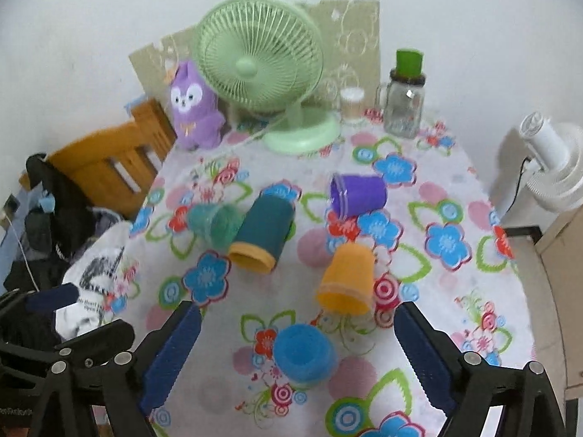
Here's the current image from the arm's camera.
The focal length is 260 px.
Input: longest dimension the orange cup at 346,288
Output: around 9.1 cm
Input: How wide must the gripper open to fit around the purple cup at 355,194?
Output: around 5.7 cm
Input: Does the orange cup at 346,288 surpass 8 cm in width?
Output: no
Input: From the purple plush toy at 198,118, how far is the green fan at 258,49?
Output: around 27.7 cm
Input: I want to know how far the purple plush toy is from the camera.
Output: around 50.7 cm
